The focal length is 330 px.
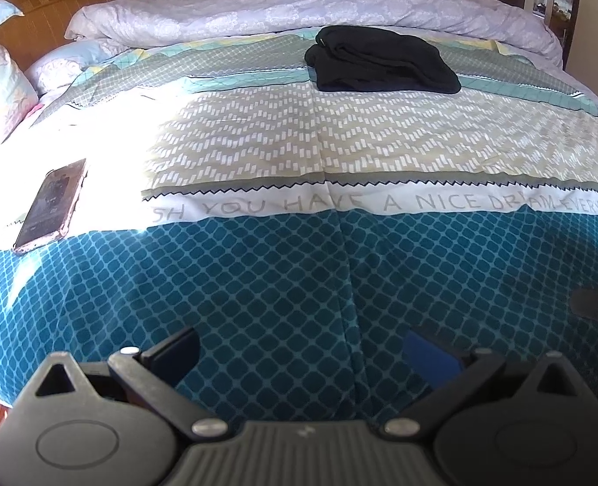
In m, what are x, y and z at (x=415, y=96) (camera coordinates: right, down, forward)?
(0.167, -0.214, 0.420)

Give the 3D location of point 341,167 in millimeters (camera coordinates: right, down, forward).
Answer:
(38, -68, 288)

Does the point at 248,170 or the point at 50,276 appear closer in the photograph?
the point at 50,276

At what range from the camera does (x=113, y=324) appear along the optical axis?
0.18 metres

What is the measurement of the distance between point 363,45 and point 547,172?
1.011 ft

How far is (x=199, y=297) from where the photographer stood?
195mm

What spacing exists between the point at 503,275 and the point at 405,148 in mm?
169

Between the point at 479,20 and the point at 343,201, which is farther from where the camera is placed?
the point at 479,20

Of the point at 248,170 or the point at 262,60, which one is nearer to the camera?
the point at 248,170

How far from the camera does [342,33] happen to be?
0.42m

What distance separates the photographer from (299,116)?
0.37 meters

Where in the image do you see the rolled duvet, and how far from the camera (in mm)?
(298, 7), 820 mm

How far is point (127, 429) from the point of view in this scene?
0.170ft

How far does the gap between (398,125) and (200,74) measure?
0.39 m

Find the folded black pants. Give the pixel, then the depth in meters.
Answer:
(385, 60), 0.409 meters

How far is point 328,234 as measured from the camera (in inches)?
8.99

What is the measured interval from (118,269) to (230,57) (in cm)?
54.2

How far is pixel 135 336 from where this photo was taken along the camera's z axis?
0.569 feet

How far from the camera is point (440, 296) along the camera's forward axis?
0.19 metres

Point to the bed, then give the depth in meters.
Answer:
[254,295], 0.195 meters
